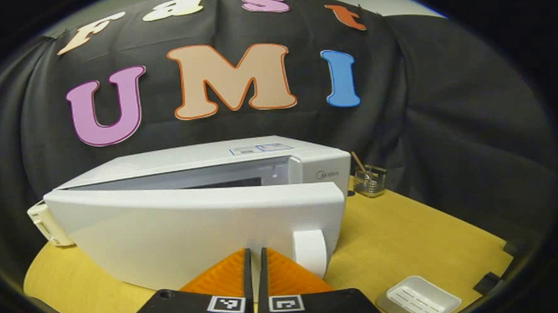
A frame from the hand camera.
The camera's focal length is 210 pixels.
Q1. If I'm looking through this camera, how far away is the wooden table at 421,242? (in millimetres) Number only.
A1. 309

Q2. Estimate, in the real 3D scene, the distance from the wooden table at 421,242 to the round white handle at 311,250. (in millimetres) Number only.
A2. 355

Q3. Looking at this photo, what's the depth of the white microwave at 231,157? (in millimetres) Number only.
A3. 240

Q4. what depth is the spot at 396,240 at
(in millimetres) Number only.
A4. 334

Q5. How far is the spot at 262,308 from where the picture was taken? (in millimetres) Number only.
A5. 59

